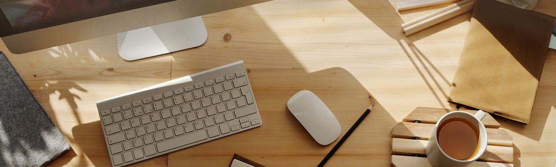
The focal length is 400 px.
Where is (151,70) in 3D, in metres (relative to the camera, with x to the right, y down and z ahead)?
(-0.24, -0.03, 0.76)

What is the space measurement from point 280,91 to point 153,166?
0.26 meters

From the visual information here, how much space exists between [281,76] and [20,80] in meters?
0.48

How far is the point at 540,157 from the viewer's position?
72cm

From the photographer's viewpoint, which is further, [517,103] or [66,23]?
[517,103]

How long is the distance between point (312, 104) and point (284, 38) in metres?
0.16

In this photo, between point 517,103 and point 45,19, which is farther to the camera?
point 517,103

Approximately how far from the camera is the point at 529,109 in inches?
28.9

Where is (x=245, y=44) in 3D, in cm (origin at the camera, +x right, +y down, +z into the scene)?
(-7, -8, 80)

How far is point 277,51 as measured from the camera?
0.80 meters

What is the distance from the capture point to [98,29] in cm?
64

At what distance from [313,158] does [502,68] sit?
0.39m

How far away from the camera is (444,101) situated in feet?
2.50

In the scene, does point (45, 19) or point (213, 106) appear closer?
point (45, 19)

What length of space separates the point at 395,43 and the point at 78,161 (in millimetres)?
632

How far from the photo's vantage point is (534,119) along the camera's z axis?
750 millimetres

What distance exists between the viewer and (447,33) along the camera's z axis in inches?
32.5

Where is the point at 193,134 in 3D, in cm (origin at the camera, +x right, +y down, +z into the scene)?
(-15, 9, 70)

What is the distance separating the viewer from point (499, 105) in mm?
740

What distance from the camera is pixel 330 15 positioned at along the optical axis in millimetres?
838

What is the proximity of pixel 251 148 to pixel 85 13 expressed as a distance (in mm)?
350
